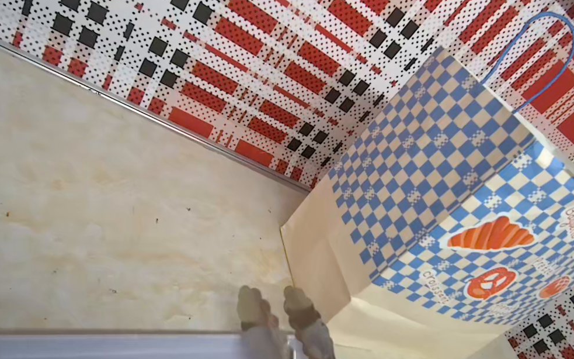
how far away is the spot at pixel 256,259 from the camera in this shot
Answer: 45 cm.
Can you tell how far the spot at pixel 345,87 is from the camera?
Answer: 62 cm.
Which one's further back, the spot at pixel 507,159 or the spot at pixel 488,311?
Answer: The spot at pixel 488,311.
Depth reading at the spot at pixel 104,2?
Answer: 48 cm.
